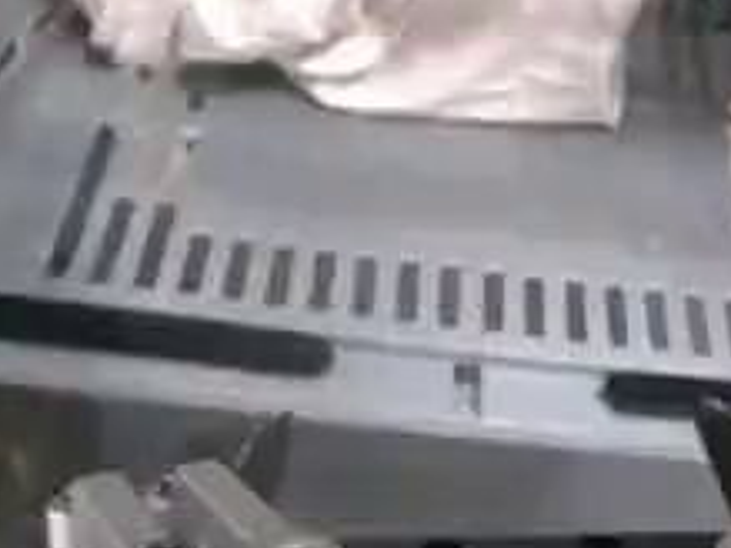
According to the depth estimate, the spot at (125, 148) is 47.5 centimetres from the camera.
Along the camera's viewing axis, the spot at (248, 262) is 43.9 centimetres out.
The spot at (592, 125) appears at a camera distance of 50.9 centimetres.
